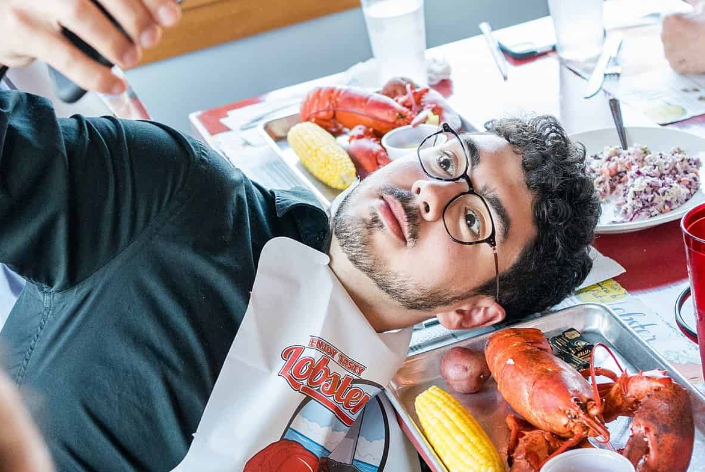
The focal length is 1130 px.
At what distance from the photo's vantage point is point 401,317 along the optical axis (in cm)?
159

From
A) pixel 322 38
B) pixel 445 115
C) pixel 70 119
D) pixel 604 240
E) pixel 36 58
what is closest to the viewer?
pixel 36 58

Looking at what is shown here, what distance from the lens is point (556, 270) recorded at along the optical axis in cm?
156

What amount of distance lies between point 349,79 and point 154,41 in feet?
4.71

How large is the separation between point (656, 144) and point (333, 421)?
2.70 feet

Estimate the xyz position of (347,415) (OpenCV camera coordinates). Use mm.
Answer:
(-7, 236, 1477)

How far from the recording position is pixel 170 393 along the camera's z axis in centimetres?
148

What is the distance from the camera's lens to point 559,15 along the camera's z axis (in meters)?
2.29

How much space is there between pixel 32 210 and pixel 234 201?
1.04ft

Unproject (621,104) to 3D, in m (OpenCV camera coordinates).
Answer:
(0.51, -0.25, 2.16)

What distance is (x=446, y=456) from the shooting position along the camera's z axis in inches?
50.7

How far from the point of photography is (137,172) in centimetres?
144

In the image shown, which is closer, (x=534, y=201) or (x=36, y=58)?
(x=36, y=58)

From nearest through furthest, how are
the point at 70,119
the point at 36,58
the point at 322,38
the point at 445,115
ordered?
the point at 36,58 < the point at 70,119 < the point at 445,115 < the point at 322,38

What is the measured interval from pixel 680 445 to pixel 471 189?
1.66 feet

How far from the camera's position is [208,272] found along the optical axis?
1513mm

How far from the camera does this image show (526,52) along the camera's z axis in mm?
2440

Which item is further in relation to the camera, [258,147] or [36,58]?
[258,147]

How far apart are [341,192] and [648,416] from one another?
0.86 meters

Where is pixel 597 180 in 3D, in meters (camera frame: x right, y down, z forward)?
(0.39, -0.09, 1.81)

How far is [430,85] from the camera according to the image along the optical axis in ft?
7.81

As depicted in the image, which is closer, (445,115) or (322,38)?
(445,115)

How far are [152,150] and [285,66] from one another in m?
2.01
